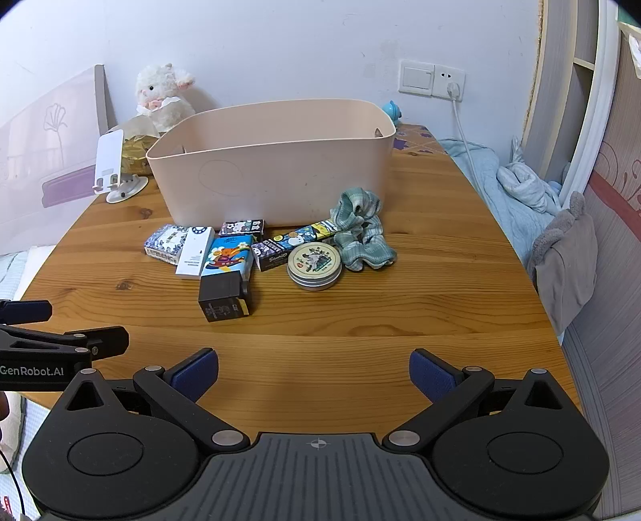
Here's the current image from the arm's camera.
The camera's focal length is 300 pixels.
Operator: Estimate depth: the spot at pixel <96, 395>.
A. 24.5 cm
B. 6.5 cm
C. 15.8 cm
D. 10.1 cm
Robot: B
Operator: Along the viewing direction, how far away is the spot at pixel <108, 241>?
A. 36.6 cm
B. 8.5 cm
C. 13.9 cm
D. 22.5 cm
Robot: A
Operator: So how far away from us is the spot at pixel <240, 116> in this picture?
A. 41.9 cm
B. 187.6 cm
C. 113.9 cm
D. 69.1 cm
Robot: A
